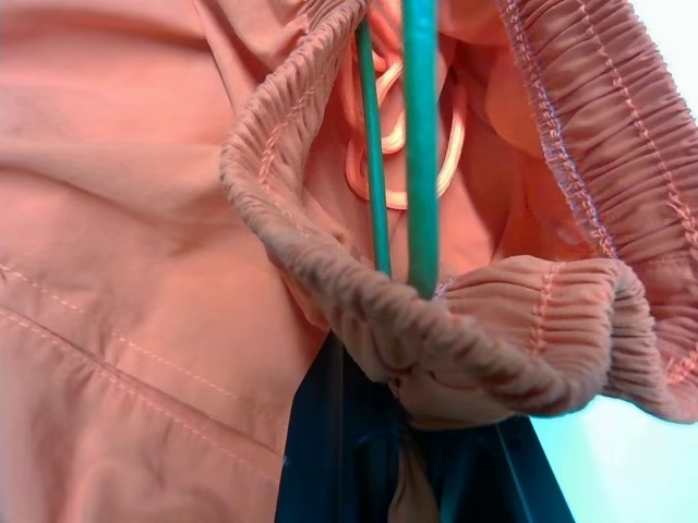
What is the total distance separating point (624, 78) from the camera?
0.076 m

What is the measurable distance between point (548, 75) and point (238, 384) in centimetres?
9.1

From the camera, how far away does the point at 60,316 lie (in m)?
0.094

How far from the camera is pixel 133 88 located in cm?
10.6

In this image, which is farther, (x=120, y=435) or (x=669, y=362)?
(x=120, y=435)

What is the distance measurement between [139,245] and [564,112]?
3.63 inches

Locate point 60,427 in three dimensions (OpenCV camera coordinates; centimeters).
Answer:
(-5.9, 3.4, 8.8)

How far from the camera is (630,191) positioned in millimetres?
77

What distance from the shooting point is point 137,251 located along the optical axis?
0.095m

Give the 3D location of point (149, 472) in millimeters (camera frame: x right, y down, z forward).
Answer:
(-40, 44, 88)

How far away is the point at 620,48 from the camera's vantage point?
7.7 centimetres

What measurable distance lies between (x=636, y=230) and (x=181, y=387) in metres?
0.095

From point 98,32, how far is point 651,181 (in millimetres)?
127

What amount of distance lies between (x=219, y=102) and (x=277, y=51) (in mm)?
19

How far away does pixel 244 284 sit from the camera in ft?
0.315

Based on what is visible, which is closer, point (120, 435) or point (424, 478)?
point (424, 478)

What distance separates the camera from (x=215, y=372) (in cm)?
9.7

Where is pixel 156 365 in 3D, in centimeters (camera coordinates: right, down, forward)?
(-4.2, 2.3, 9.6)

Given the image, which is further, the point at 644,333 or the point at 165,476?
the point at 165,476

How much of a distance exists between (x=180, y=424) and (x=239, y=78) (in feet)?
0.261

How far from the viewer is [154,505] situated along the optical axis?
87 mm
